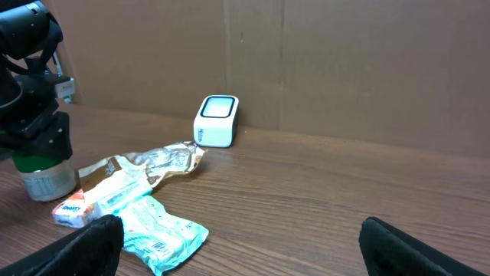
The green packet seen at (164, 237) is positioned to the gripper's left.
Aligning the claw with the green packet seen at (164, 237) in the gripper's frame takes 3.7 in left and 6.3 in down.
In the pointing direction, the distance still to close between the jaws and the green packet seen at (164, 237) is 5.8 in.
